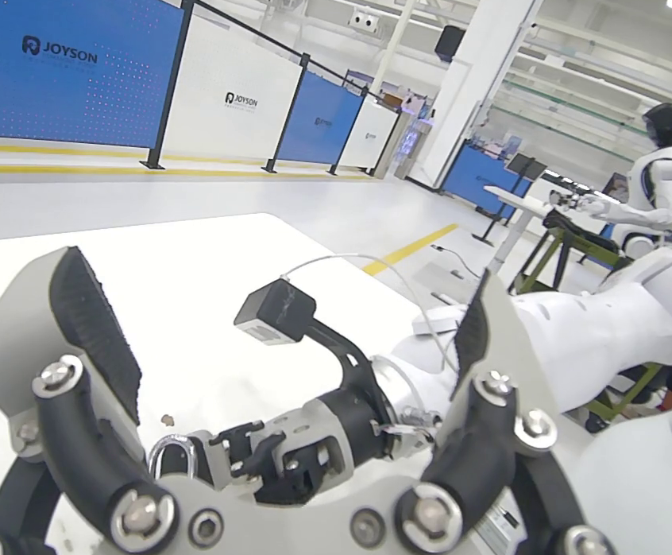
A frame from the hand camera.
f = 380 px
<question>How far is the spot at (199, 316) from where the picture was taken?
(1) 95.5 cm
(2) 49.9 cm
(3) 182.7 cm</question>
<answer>2</answer>
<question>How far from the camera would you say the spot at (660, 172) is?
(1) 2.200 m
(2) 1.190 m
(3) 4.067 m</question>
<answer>1</answer>
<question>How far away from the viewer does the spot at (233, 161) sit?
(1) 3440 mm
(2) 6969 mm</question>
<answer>1</answer>
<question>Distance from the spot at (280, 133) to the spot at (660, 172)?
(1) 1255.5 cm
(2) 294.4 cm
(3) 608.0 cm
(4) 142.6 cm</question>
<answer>2</answer>
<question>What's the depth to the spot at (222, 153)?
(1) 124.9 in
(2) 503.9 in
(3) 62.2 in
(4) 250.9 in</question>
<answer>1</answer>
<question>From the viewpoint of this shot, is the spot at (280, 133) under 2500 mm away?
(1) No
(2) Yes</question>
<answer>1</answer>
